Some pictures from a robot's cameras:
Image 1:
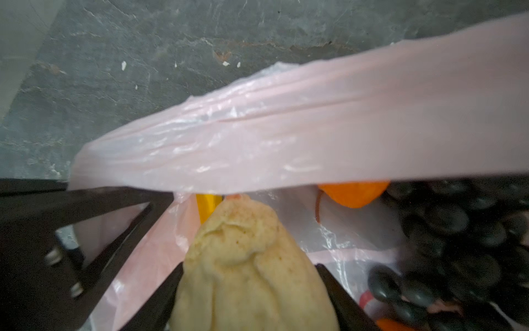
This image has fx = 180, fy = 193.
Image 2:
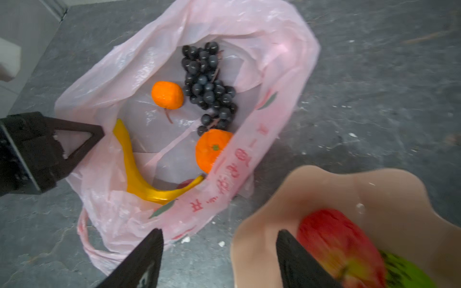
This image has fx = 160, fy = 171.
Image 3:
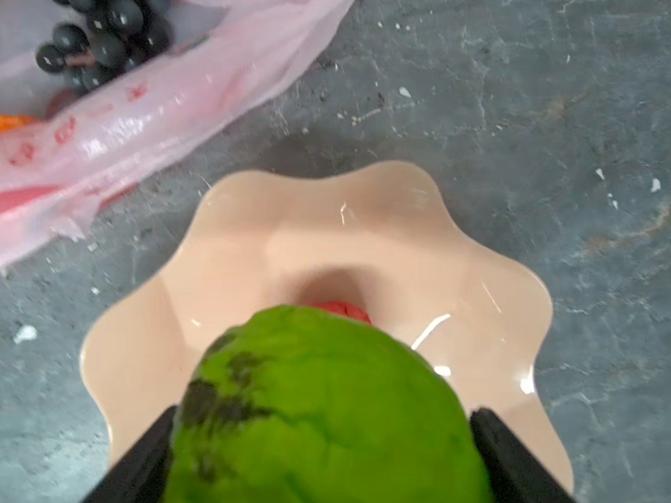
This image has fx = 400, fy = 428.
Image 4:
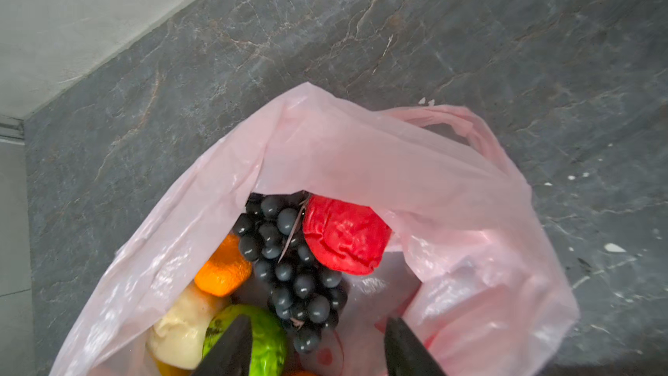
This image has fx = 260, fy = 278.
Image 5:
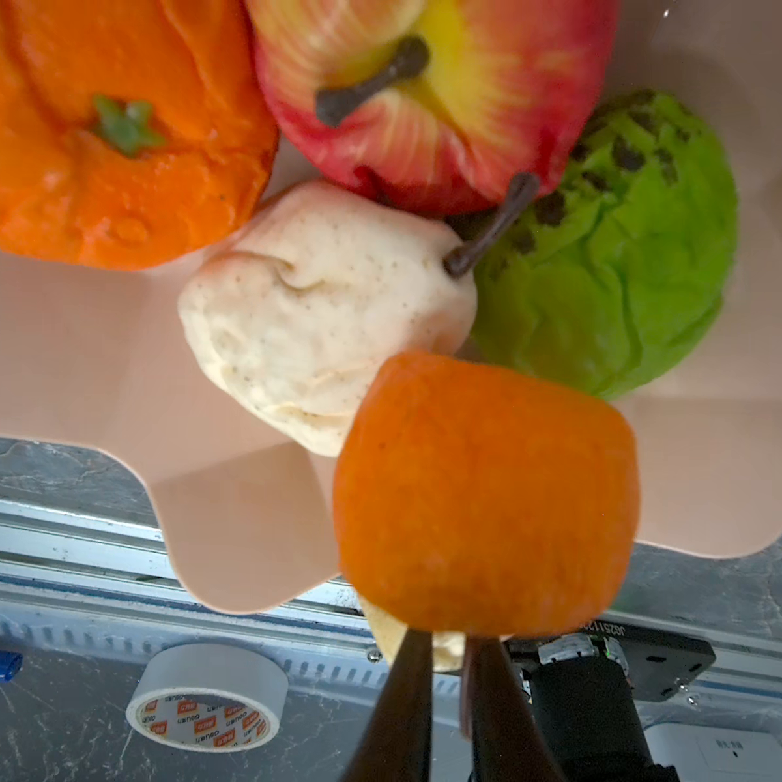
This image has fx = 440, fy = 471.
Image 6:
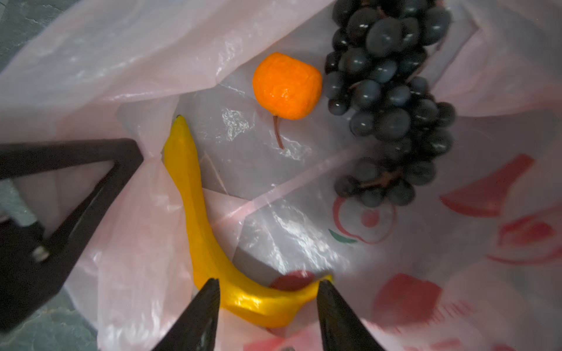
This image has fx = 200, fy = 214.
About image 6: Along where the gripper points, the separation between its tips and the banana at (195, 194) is 0.08 metres.
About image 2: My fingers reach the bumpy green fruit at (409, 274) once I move 0.17 metres to the right, 0.07 metres down and 0.02 metres forward.
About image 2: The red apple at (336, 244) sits 0.12 metres from the gripper's fingertips.
